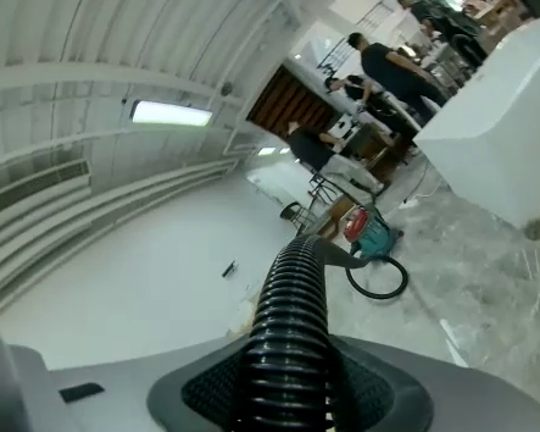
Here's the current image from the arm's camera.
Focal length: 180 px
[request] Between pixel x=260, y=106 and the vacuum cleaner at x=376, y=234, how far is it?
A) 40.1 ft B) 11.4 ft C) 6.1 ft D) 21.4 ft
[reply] B
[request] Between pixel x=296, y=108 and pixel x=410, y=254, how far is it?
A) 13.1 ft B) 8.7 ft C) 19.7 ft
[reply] A
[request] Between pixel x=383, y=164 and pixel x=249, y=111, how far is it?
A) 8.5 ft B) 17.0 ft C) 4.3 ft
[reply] A
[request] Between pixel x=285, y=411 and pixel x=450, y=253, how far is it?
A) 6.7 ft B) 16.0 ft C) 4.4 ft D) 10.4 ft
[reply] C
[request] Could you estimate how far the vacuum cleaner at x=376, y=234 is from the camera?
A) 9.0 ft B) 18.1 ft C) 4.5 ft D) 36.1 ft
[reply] C
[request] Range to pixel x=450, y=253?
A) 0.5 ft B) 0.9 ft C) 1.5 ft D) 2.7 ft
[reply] D
